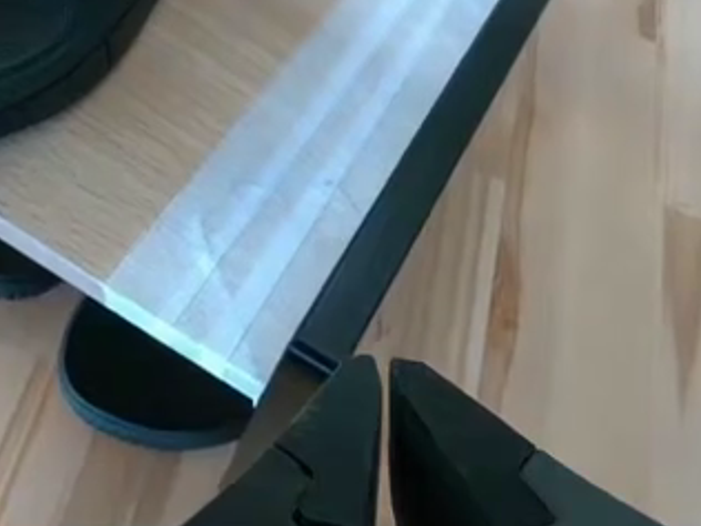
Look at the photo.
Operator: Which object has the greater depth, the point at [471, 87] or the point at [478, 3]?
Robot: point at [478, 3]
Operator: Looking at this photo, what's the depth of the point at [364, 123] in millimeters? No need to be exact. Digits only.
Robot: 191
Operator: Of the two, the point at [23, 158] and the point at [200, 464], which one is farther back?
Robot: point at [200, 464]
